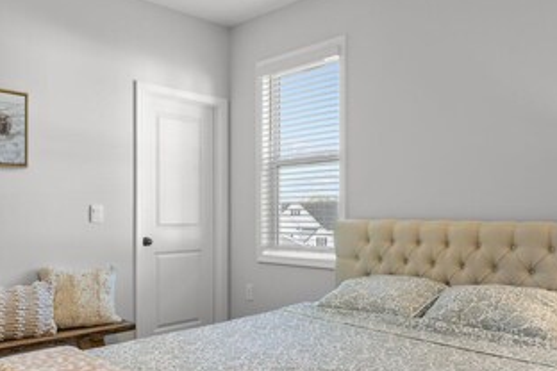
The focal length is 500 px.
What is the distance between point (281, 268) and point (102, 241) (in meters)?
1.32

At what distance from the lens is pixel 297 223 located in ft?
12.8

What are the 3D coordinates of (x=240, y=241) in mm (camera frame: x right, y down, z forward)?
(-311, 489, 4274)

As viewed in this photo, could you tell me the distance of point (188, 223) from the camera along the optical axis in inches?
164

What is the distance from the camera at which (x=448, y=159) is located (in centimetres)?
294

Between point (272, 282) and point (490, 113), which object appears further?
point (272, 282)

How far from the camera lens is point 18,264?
3.25 meters

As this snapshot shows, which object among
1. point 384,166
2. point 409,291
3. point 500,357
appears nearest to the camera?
point 500,357

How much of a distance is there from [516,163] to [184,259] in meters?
2.61

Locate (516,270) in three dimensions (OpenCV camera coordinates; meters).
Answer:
(1.20, 0.43, 2.43)

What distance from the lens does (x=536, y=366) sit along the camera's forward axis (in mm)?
1699

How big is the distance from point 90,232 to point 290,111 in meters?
1.72

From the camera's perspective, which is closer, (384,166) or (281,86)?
(384,166)

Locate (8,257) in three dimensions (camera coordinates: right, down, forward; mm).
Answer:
(-1665, 461, 3214)

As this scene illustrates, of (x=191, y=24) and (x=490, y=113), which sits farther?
(x=191, y=24)

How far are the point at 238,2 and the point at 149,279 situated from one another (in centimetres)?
220

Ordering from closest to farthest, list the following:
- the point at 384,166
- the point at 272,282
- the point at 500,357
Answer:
the point at 500,357 → the point at 384,166 → the point at 272,282

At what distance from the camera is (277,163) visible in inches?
159

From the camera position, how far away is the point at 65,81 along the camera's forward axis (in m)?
3.53

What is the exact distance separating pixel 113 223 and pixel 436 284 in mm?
2317

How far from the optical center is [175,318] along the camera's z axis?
3986 mm

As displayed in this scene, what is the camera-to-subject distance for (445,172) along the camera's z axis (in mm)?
2951

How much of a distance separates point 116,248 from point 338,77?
2015mm
